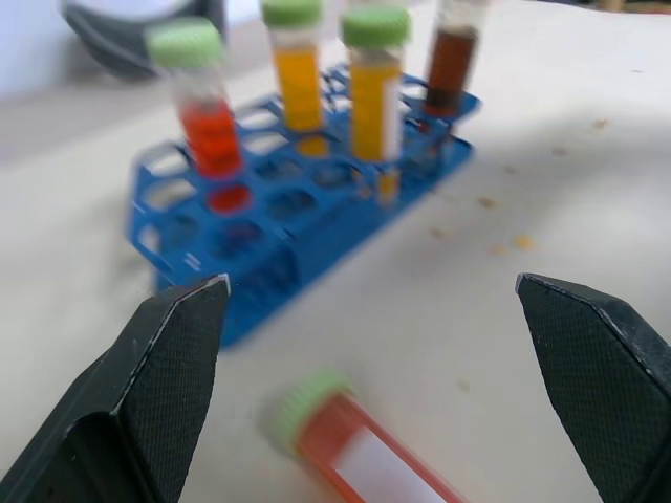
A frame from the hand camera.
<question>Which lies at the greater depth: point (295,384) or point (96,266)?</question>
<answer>Point (96,266)</answer>
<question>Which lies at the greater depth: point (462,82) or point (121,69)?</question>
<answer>Point (121,69)</answer>
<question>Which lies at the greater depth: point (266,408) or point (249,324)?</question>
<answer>Point (249,324)</answer>
